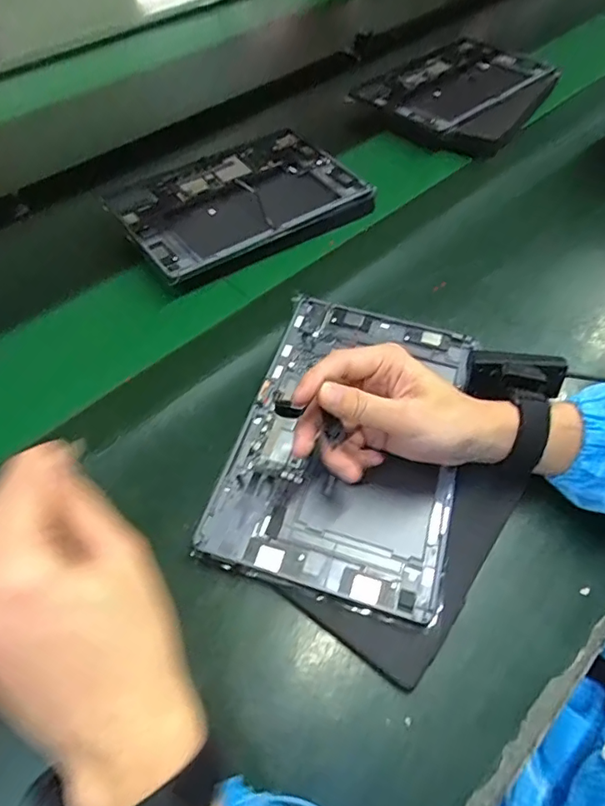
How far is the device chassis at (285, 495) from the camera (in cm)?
41.7
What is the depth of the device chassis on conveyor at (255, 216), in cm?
58.1
